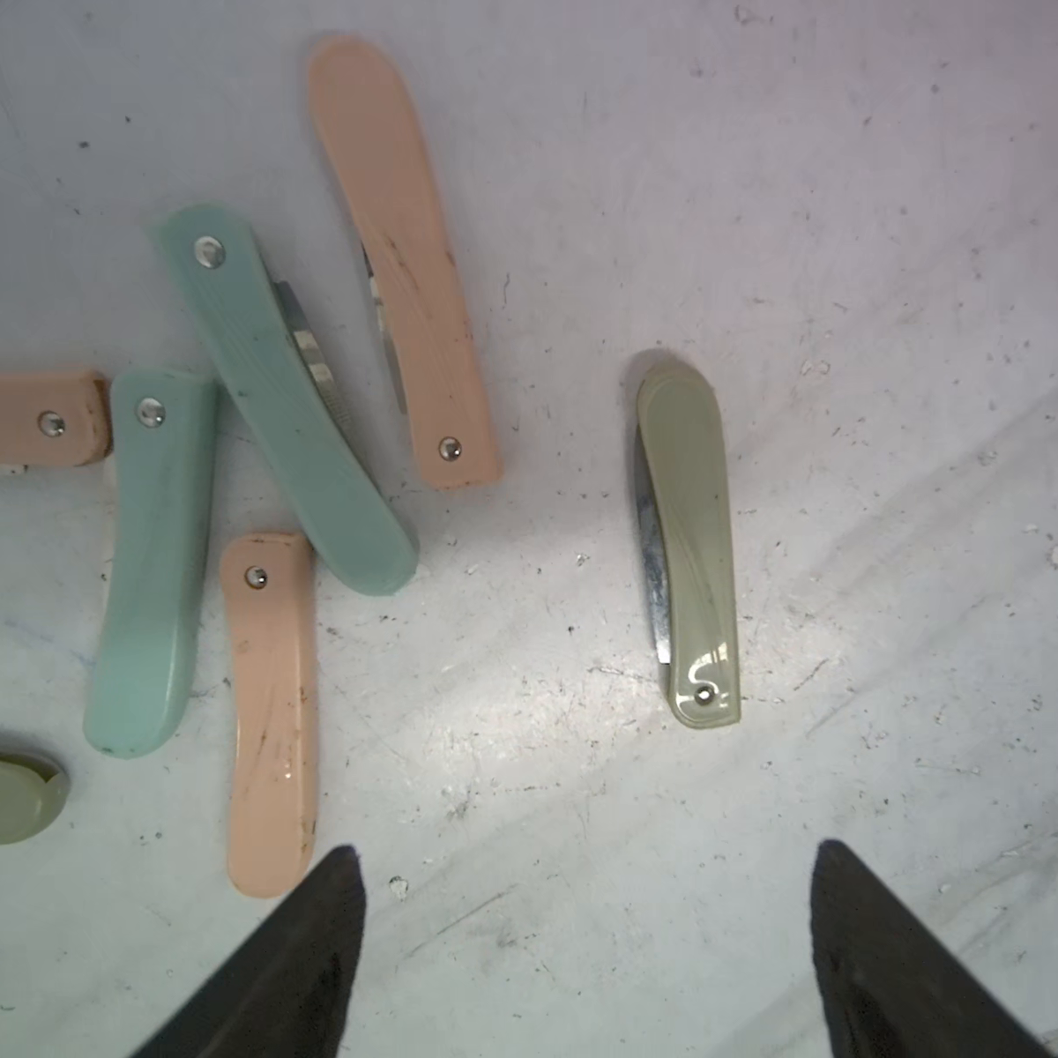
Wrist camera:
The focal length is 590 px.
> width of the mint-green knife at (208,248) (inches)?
0.7 in
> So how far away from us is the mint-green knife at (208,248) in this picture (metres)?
0.138 m
